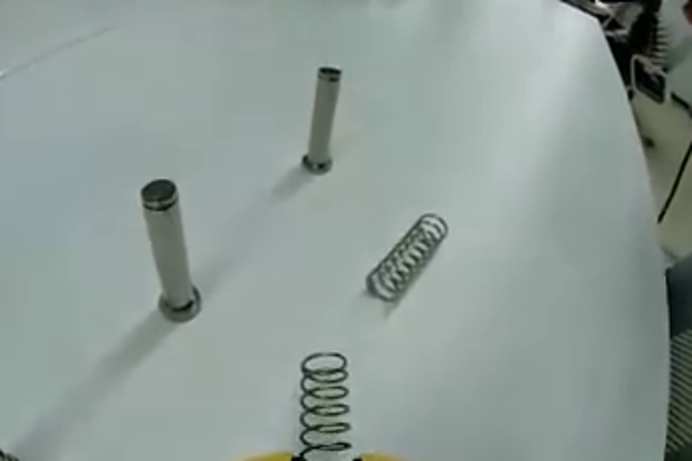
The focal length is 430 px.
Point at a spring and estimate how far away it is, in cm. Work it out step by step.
Pixel: (326, 427)
Endpoints: (298, 432), (349, 432)
Size in the image = 349 - 298 = 51 px
Actual size ~ 1.7 cm
Depth = focal length * actual size / size in the image = 430 * 1.7 / 51 = 14.3 cm
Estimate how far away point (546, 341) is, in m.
0.174
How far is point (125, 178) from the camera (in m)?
0.208
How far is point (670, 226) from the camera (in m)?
1.711
